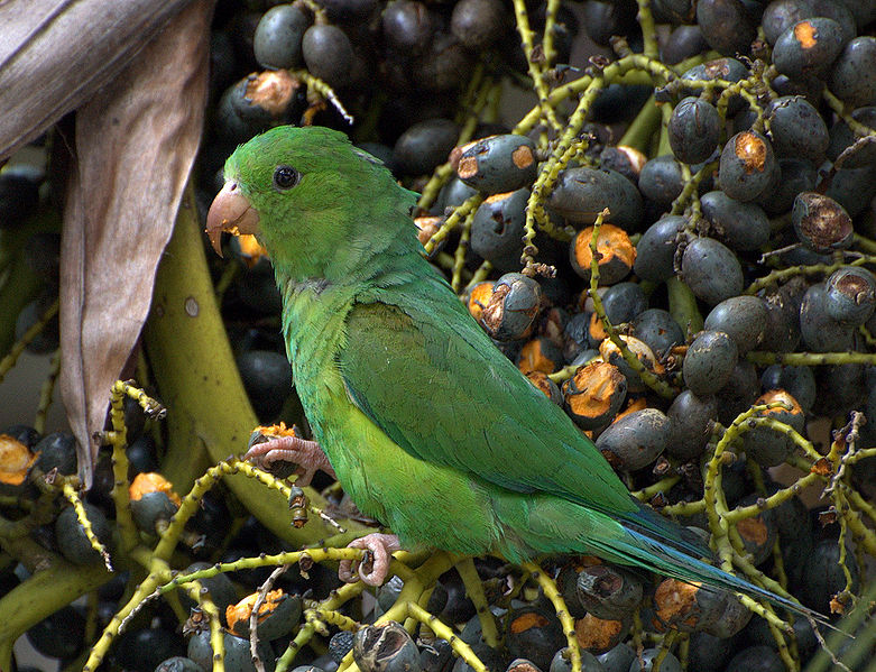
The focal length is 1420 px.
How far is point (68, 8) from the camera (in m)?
0.42
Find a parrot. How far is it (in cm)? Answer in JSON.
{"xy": [422, 381], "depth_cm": 41.2}
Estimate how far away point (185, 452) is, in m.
0.44
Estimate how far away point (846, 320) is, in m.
0.39
